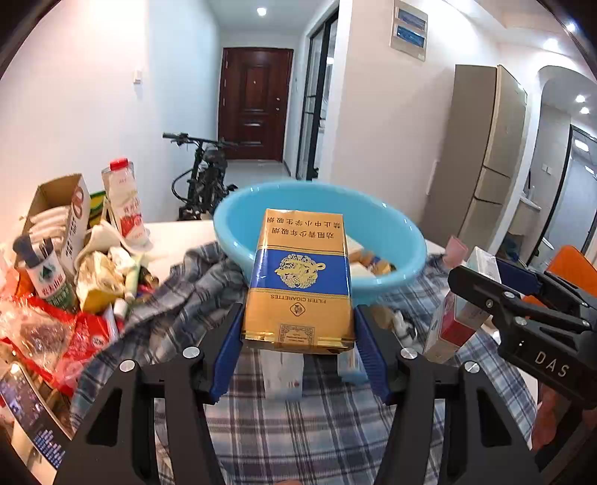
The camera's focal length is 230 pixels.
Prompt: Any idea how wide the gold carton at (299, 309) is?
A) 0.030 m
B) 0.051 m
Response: B)

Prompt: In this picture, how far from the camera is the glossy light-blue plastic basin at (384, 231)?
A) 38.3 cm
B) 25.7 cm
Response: A)

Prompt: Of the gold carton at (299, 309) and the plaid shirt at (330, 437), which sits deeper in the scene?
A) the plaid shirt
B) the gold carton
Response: A)

